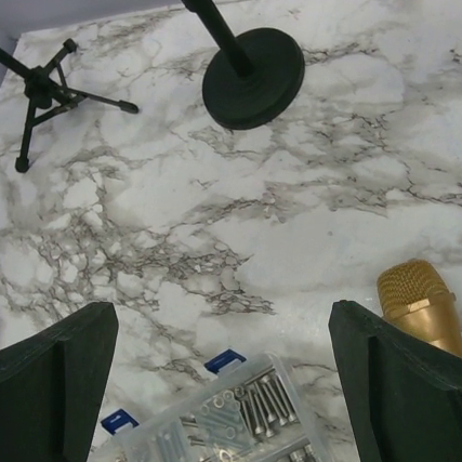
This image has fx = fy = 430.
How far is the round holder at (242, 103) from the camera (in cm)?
41.1
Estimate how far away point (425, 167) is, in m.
0.336
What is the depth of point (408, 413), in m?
0.084
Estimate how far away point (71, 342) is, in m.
0.109
